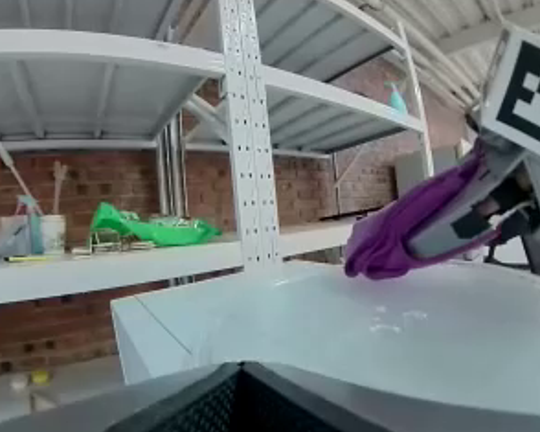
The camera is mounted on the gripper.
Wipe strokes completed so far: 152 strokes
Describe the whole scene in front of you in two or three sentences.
A white surface with a few wet-looking marks fills the foreground, and a robot arm with a black-and-white square marker reaches in from the right with purple fabric at its end. Behind it stand white metal shelves holding a bright green item, some containers and a light blue bottle. A red brick wall runs along the back.

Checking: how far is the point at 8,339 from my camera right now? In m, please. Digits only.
0.704

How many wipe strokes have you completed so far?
152 strokes

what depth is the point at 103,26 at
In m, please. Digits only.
0.840

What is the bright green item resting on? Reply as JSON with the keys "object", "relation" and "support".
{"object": "bright green item", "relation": "on", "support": "white shelf"}

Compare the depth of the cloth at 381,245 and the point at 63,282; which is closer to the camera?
cloth at 381,245

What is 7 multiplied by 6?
42

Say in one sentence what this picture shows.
A robot arm holds a purple cloth over a white surface, with metal shelving and a brick wall behind it.

